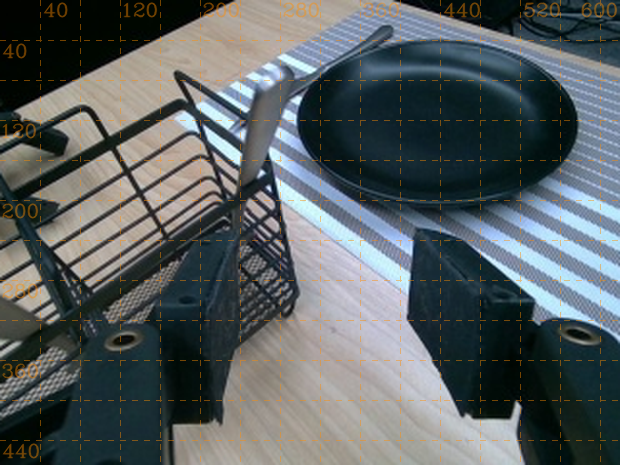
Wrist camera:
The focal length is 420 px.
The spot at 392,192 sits 29.3 centimetres from the camera.
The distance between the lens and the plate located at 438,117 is 36.5 centimetres.
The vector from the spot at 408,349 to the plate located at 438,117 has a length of 21.0 centimetres.
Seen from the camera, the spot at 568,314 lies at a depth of 25.4 centimetres.
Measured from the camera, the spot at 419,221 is 30.8 centimetres away.
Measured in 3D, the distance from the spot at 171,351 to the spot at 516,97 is 37.5 centimetres.
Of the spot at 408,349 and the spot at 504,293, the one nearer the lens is the spot at 504,293.
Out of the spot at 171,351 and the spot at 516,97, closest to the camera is the spot at 171,351.
